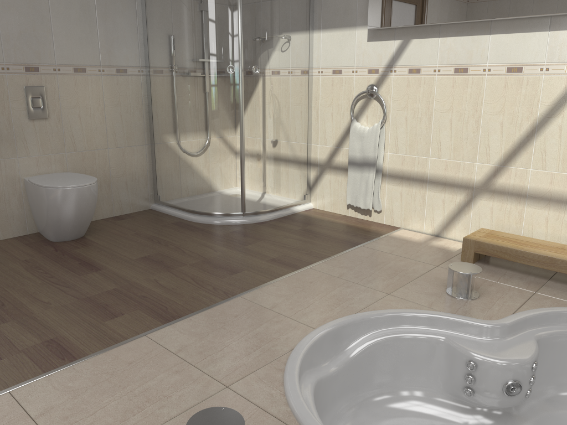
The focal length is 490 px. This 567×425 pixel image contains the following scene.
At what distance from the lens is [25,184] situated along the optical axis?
309 cm

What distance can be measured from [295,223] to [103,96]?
5.25ft

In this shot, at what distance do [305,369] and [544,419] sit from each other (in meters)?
1.07

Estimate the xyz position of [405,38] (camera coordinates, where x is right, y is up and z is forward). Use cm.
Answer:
(77, 110, 309)

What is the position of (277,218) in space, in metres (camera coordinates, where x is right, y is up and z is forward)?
(-0.05, -0.05, 3.58)

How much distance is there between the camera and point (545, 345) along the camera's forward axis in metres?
2.07

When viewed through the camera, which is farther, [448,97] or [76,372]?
[448,97]

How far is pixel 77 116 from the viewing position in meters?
3.29

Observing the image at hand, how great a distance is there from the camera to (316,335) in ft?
6.24

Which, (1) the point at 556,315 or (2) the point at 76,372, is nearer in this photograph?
(2) the point at 76,372

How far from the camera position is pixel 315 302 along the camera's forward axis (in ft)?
7.30

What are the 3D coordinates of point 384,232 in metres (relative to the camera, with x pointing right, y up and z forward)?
(0.67, -0.13, 3.26)

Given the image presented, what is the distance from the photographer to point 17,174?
3082 mm

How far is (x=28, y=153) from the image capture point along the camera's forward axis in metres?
3.11

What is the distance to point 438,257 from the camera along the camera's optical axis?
111 inches

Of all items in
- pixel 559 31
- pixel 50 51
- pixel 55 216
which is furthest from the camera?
pixel 50 51

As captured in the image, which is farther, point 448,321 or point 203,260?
point 203,260

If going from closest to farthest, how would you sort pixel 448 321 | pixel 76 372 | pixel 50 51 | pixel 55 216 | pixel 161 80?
pixel 76 372, pixel 448 321, pixel 55 216, pixel 50 51, pixel 161 80

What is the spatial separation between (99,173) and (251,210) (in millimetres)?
1102

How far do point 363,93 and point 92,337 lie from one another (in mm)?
2308

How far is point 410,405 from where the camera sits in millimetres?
2089

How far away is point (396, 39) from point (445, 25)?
327mm

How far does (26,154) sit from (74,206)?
55 centimetres
